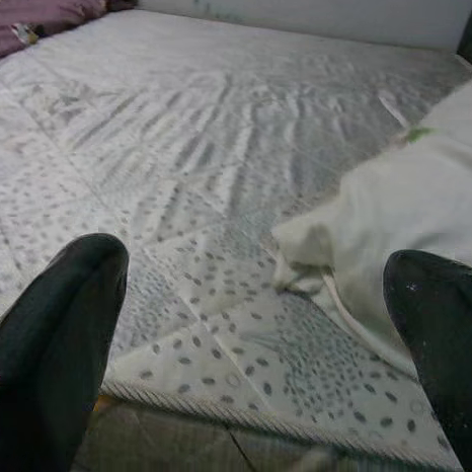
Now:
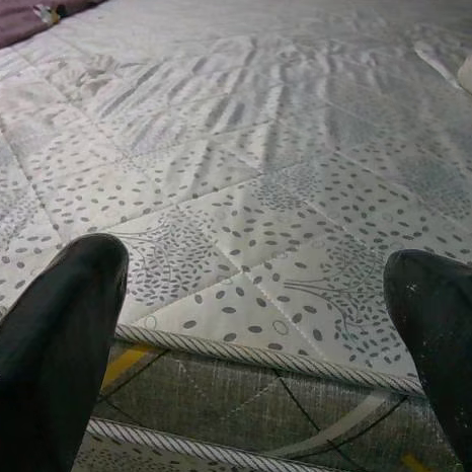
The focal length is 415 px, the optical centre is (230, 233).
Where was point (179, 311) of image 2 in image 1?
[137, 361]
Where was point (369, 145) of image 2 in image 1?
[329, 194]
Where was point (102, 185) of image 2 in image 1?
[69, 223]
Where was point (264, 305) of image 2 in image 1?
[219, 357]
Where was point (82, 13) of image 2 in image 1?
[61, 35]
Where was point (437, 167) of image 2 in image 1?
hidden
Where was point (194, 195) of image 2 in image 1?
[159, 239]
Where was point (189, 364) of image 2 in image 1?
[142, 415]
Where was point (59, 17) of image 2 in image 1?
[37, 37]
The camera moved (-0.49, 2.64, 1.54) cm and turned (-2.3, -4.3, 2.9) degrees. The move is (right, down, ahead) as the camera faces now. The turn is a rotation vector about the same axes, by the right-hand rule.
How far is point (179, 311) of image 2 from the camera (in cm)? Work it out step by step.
In image 1: (137, 361)
Lens distortion: small
With the camera's turn undone = (137, 361) rotated by (2.3, 4.3, -2.9) degrees = (176, 345)
Parallax in y = 345 − 311 = 34 px
Pixels from centre = 345 − 233 = 112 px
Depth = (focal length × move down − pixels from centre × move ahead) ÷ parallax = (415 × 2.64 − 112 × 1.54) ÷ 34 = (1095.6 − 172.48) ÷ 34 = 923.12 ÷ 34 = 27.2 cm
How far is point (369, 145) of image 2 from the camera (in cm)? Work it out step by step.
In image 1: (329, 194)
Lens distortion: small
With the camera's turn undone = (329, 194) rotated by (2.3, 4.3, -2.9) degrees = (361, 170)
Parallax in y = 170 − 145 = 25 px
Pixels from centre = 170 − 233 = -63 px
Depth = (focal length × move down − pixels from centre × move ahead) ÷ parallax = (415 × 2.64 − (-63) × 1.54) ÷ 25 = (1095.6 − (-97.02)) ÷ 25 = 1192.62 ÷ 25 = 47.7 cm
